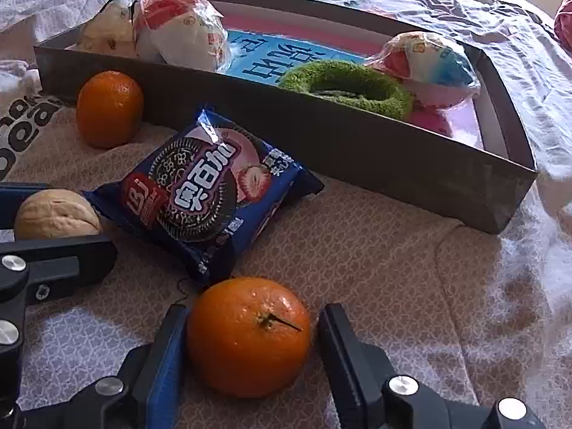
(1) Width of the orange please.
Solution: 3.6 cm
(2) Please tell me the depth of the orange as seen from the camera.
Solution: 9.5 cm
